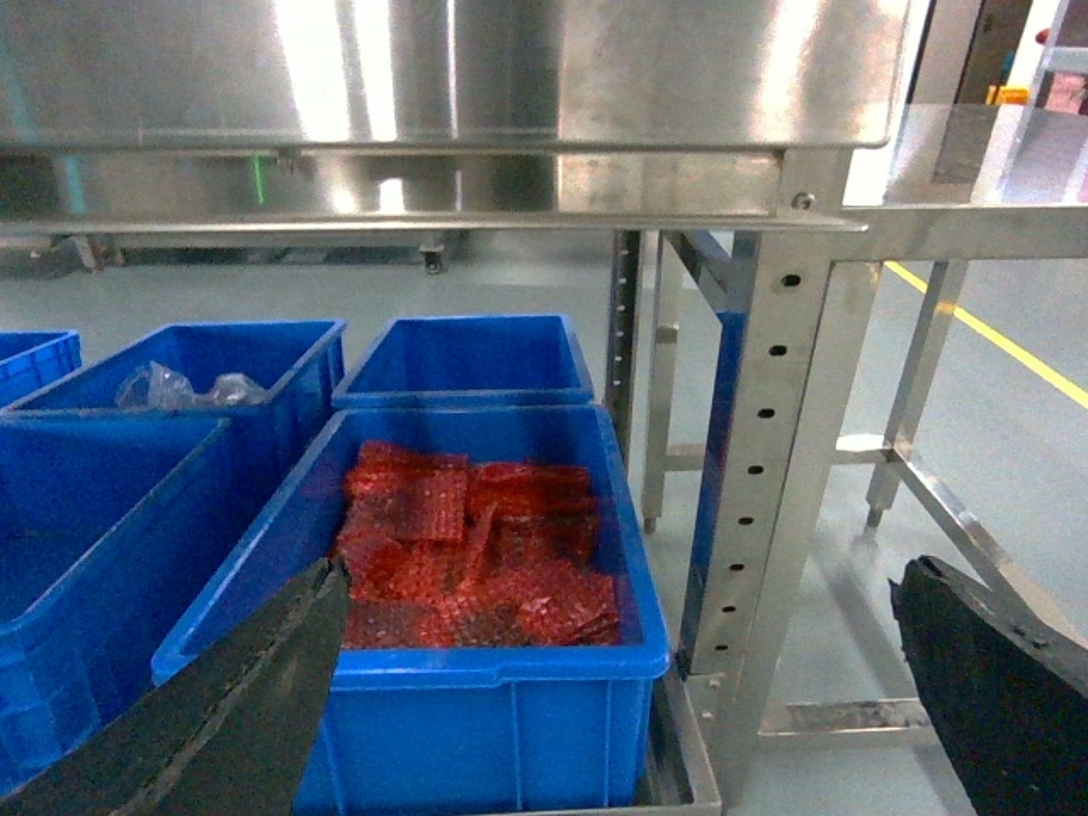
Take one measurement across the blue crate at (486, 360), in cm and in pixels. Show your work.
Real size ≈ 33.9 cm
Edges: (361, 363), (582, 358)
Size in pixels = √((582 - 361)² + (363 - 358)²) = 221 px
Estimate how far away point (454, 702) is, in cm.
46.8
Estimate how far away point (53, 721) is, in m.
0.524
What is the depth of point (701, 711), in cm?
64.3
